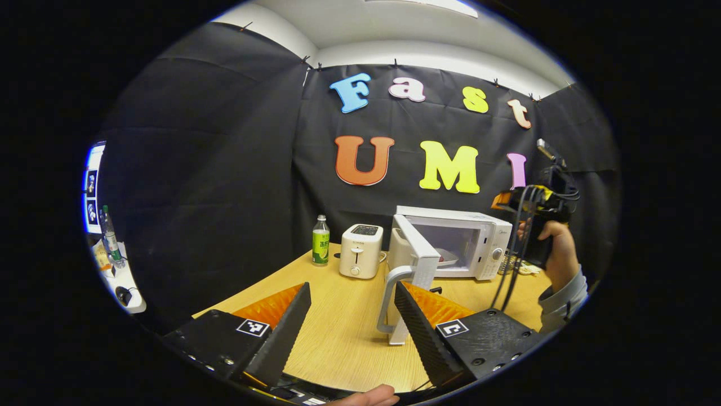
The picture puts the white toaster at (360, 251) at a depth of 0.503 m.
Measured from the camera, the point at (300, 181) is 0.910 m away.
Of the green-labelled bottle at (320, 247) and the microwave at (476, 226), the one farther from the camera is the green-labelled bottle.
The direct distance between the white toaster at (360, 251) and the white plate at (446, 259) works out to 0.331 m.
